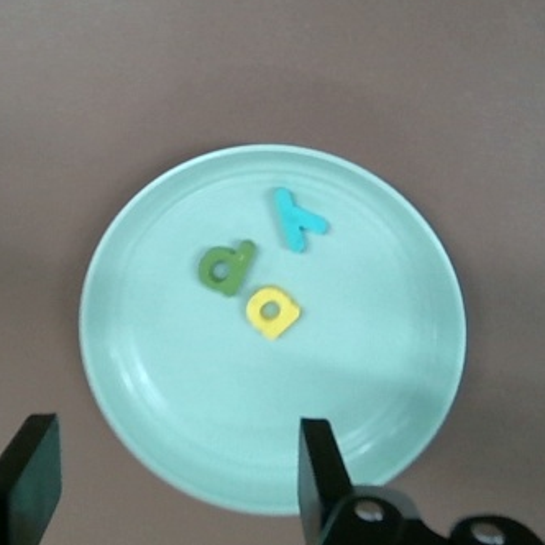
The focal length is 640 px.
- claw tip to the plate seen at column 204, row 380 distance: 201 millimeters
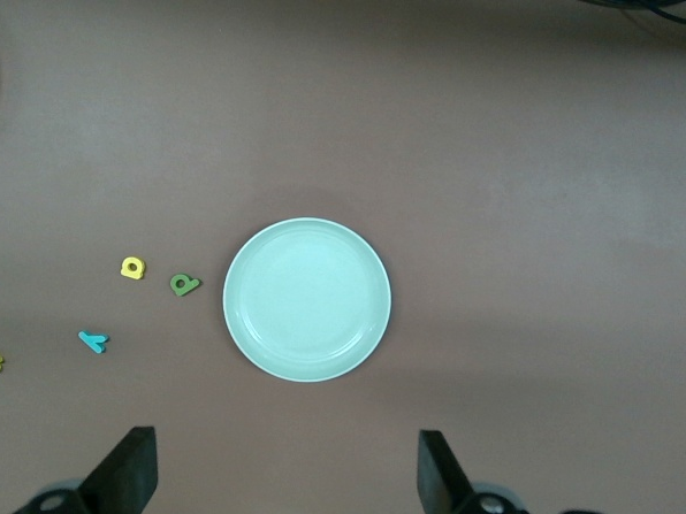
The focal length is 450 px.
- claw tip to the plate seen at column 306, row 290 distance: 389 millimeters
